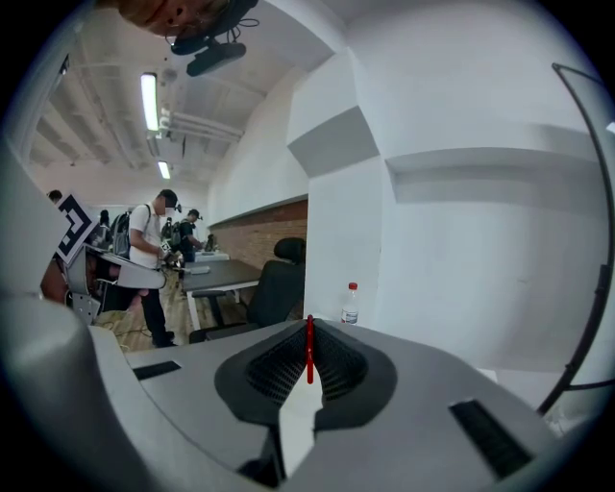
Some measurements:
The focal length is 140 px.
Find the depth of pixel (223, 310).
[A] 1904 mm
[B] 1112 mm

[A]

Pick the farther one: pixel (261, 217) or pixel (405, 226).
[A] pixel (261, 217)
[B] pixel (405, 226)

[A]

Estimate how far from the lens pixel (245, 268) is.
[A] 858 mm
[B] 1575 mm
[C] 468 mm
[D] 255 mm

[B]

Can you tell how far pixel (393, 152) is from the camera?
[A] 3823 mm
[B] 445 mm
[C] 912 mm
[D] 1867 mm

[B]

Tell me if pixel (375, 145) is farther away than pixel (258, 293).
[A] Yes
[B] No

[B]

